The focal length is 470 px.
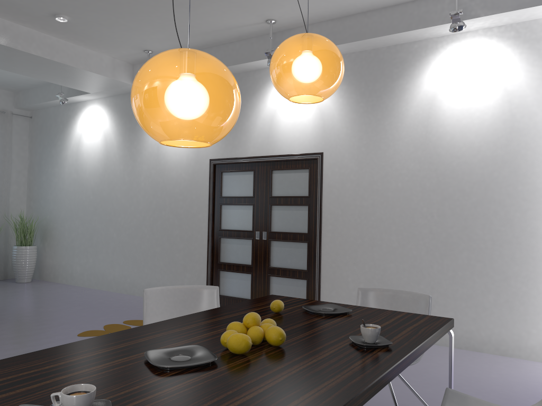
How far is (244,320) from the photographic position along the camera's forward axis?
6.24 ft

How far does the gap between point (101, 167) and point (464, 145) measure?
18.7 ft

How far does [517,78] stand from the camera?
449 cm

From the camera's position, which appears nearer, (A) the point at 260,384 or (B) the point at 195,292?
(A) the point at 260,384

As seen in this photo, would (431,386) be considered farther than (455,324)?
No

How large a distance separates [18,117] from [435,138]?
7.69m

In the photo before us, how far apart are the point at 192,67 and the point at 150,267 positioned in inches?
240

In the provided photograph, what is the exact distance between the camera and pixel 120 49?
6.38 meters

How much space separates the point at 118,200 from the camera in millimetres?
7574

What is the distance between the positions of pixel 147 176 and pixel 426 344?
19.4 ft

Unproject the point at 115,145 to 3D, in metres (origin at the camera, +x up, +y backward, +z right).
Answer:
(0.95, -7.67, -2.55)

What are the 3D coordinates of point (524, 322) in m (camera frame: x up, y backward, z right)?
(-1.12, -4.39, 2.37)

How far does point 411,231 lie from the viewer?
499cm

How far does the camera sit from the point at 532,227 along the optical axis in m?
4.38

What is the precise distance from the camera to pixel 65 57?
609cm

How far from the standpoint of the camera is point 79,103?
8220 millimetres

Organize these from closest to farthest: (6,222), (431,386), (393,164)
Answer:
1. (431,386)
2. (393,164)
3. (6,222)

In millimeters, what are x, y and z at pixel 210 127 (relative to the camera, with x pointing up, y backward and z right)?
(236, -1456, -186)

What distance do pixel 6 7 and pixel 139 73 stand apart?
474 centimetres

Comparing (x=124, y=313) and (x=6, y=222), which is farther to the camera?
(x=6, y=222)

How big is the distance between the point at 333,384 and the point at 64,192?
797 centimetres

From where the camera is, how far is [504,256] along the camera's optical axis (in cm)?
450

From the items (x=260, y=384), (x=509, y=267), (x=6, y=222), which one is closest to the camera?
(x=260, y=384)
